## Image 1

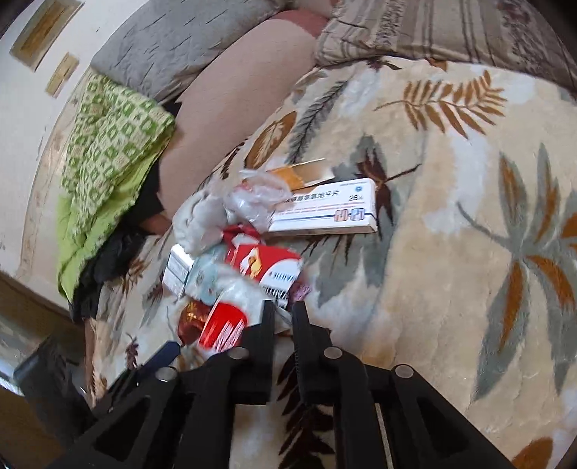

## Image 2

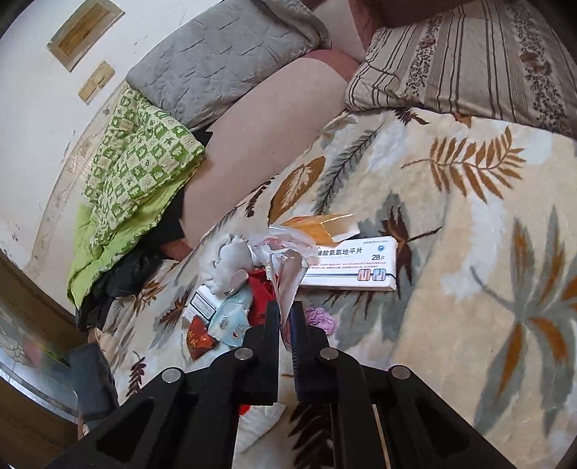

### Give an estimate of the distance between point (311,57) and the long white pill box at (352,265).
roughly 62.6 centimeters

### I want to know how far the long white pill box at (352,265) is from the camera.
roughly 20.4 centimeters

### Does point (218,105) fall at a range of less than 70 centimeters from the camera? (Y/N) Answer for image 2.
Y

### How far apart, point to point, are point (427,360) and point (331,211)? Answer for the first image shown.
roughly 13.5 centimeters

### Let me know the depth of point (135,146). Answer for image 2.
roughly 50.6 centimeters

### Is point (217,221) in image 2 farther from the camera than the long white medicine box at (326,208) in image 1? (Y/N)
Y

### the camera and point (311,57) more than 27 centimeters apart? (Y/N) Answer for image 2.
Y

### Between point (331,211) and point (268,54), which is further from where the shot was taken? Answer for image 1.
point (268,54)

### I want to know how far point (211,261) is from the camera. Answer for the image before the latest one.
roughly 20.6 centimeters

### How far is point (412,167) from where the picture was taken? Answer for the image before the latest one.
roughly 17.6 centimeters

